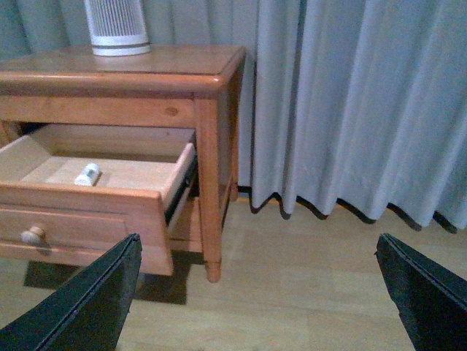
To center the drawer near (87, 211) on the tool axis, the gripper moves 0.199 m left and 0.156 m down.
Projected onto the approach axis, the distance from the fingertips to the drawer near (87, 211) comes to 0.228 m.
